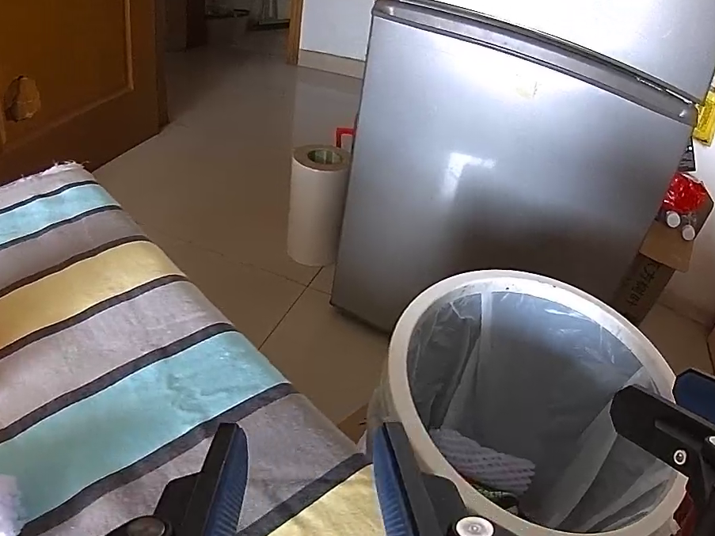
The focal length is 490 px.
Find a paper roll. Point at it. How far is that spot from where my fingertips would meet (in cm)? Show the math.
Where the fingertips would meet: pixel (313, 436), depth ≈ 13.1 cm
Paper roll: pixel (315, 203), depth ≈ 99.6 cm
Ahead = object depth − fingertip depth = 99.6 − 13.1 = 86.5 cm
Right of the fingertips ≈ 0.2 cm
Down from the fingertips ≈ -25.7 cm
Distance = √(ahead² + right² + down²) = √(86.5² + 0.2² + (-25.7)²) = 90.2 cm
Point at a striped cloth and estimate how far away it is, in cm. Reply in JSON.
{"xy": [131, 327], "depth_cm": 24.9}
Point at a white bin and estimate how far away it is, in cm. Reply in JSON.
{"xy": [478, 287], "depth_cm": 37.5}
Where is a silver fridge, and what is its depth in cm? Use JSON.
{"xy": [542, 72], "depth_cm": 52.6}
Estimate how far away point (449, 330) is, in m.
0.388
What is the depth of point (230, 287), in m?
1.039
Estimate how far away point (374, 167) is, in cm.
73.9
